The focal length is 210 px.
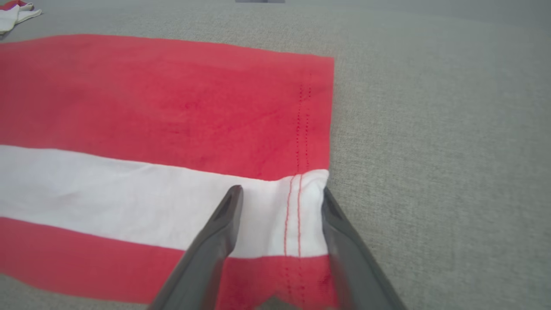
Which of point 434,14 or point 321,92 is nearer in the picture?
point 321,92

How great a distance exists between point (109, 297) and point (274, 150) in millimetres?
103

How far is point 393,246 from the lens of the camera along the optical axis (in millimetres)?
93

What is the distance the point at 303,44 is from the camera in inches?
6.97

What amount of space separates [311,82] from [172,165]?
101 millimetres

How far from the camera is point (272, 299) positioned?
86 millimetres

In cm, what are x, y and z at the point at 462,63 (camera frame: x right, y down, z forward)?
(14.1, -6.8, 15.4)

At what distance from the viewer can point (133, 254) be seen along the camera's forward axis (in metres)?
0.099

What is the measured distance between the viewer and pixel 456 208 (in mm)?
100

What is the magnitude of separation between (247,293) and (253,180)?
5.0cm

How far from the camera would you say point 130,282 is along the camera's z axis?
0.307 feet

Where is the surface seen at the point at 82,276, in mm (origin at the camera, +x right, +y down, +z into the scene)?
(-90, 58, 95)

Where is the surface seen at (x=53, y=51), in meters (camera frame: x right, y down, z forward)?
(-0.197, -0.092, 0.178)

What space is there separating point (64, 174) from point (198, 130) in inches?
3.21

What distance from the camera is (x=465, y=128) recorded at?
0.405 feet

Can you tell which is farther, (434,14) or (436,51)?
(434,14)

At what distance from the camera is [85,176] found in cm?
11.9

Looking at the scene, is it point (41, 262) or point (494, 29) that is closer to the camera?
point (41, 262)

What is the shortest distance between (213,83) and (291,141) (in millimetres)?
70

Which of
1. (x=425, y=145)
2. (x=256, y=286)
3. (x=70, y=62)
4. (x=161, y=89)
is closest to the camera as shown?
(x=256, y=286)

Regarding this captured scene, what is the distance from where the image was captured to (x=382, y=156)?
0.117 metres

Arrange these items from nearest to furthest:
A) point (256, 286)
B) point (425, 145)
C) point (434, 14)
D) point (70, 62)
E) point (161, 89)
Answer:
1. point (256, 286)
2. point (425, 145)
3. point (161, 89)
4. point (70, 62)
5. point (434, 14)
